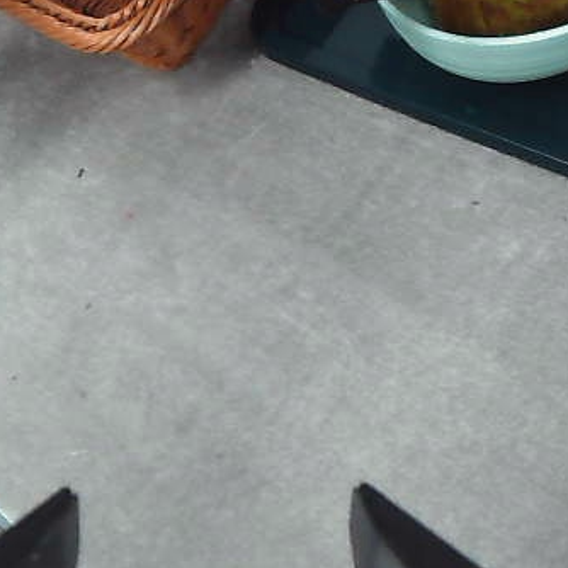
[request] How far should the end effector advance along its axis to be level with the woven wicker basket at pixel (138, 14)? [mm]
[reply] 257 mm
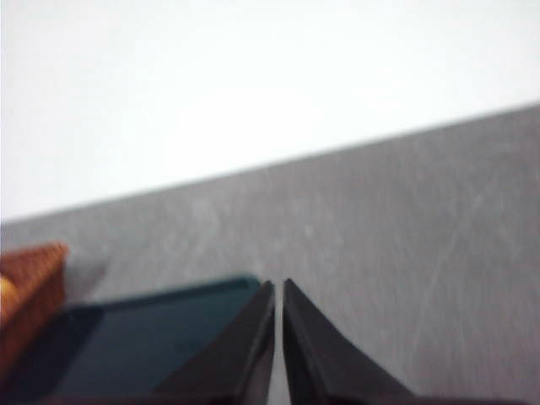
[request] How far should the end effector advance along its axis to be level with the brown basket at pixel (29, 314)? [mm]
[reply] 253 mm
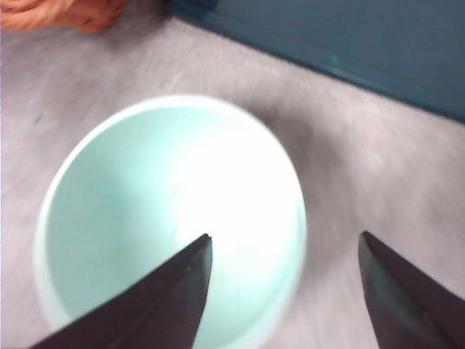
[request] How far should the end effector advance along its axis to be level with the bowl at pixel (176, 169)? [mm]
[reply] 101 mm
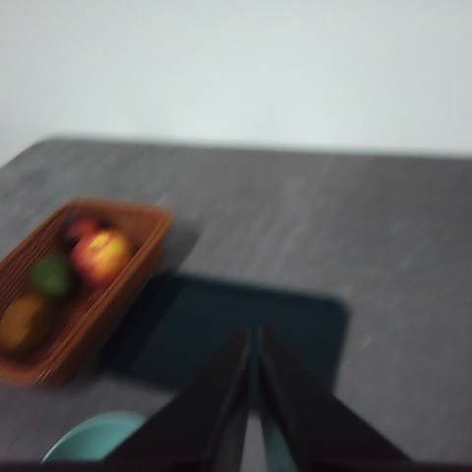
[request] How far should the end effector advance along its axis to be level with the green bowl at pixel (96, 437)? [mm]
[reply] 203 mm
